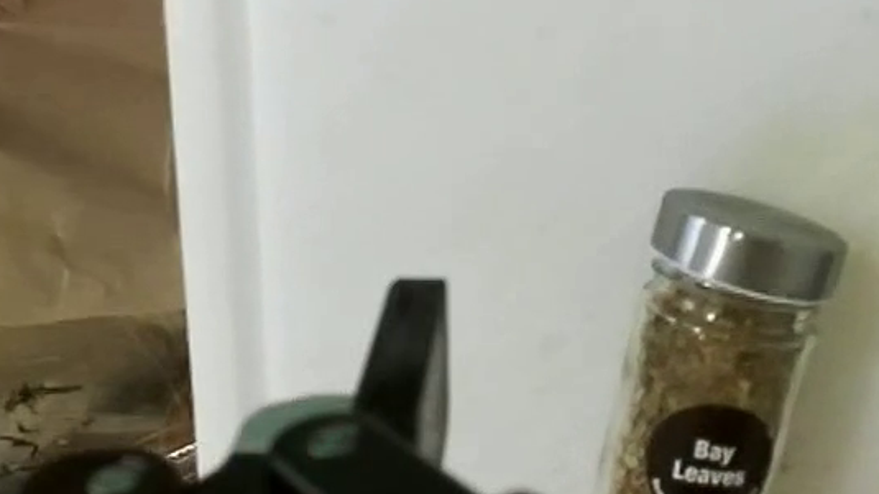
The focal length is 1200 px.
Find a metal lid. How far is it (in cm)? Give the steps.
Location: (738, 243)
Edges: (655, 221), (839, 271)
Span in pixels = sqrt((839 - 655)**2 + (271 - 221)**2) = 191 px
True span ~ 4.3 cm
Depth = focal length * true span / span in pixels = 1200 * 4.3 / 191 = 27.0 cm
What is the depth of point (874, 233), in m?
0.31
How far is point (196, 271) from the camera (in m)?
0.32
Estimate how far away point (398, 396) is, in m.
0.13
